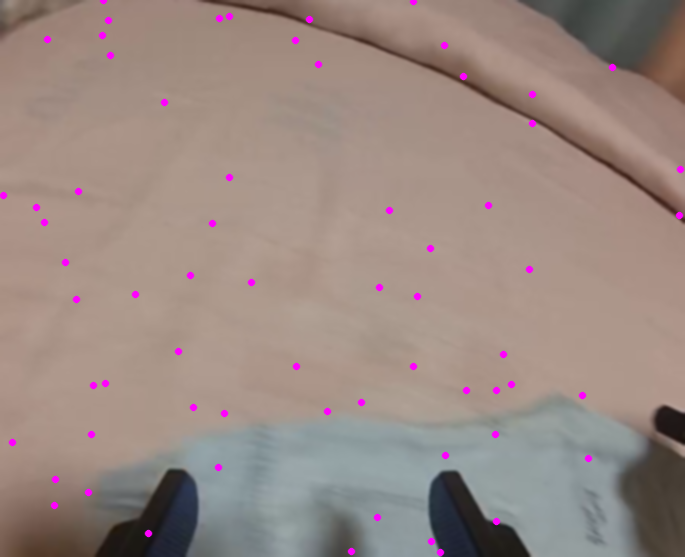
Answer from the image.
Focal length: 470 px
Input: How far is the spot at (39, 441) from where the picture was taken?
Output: About 6.2 inches.
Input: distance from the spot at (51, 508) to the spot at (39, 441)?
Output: About 1.2 inches.
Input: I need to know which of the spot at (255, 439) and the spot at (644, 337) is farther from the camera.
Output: The spot at (644, 337).
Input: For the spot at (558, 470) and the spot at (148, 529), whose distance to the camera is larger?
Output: The spot at (558, 470).
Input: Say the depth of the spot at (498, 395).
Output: About 10.1 inches.
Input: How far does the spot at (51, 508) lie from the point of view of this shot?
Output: About 5.6 inches.
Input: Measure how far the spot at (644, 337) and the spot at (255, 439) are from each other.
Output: About 14.0 inches.
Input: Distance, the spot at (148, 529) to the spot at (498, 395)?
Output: About 8.7 inches.
